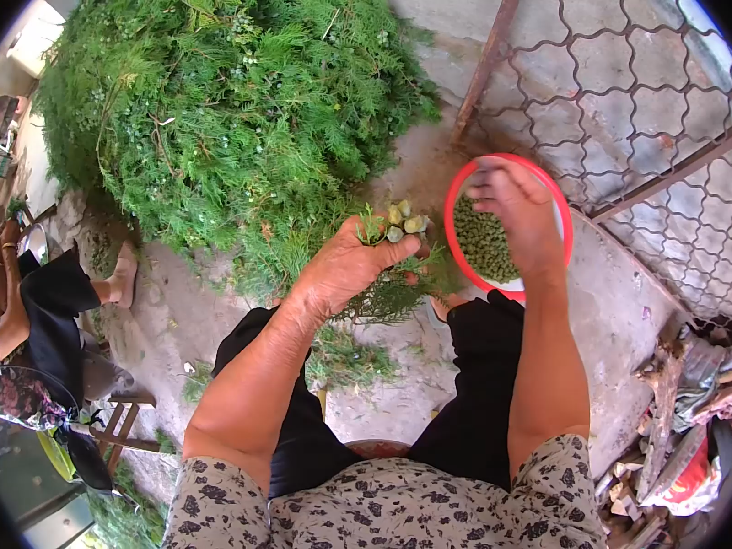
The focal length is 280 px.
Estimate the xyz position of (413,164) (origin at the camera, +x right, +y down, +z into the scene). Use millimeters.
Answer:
(132, -304, 732)

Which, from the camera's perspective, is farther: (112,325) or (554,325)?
(112,325)

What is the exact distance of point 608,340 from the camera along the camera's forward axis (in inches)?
28.09

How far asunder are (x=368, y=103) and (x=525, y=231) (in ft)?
1.621

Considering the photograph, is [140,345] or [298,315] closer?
[298,315]

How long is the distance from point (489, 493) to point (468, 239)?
0.584 meters

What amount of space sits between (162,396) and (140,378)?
0.125m

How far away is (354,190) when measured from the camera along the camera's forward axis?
0.736m

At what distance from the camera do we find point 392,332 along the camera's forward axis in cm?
73.0

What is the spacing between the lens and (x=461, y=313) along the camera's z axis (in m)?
0.480

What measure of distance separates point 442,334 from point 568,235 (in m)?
0.443

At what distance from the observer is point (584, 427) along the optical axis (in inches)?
8.25

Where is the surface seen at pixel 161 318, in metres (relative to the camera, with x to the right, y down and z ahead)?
(-0.659, 0.144, 0.722)

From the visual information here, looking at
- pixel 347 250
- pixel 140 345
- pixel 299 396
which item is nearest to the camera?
pixel 347 250

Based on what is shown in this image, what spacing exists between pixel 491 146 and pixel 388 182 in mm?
333

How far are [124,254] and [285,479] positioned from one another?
2.944 feet

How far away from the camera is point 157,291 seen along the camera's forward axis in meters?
0.735

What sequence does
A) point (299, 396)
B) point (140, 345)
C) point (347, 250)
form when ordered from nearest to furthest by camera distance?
point (347, 250), point (299, 396), point (140, 345)

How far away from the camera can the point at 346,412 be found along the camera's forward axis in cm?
71.4

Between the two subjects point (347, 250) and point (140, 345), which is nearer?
point (347, 250)

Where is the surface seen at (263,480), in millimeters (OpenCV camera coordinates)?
(-109, 221, 226)

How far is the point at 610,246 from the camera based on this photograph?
0.704 m

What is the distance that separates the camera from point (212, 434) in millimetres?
211
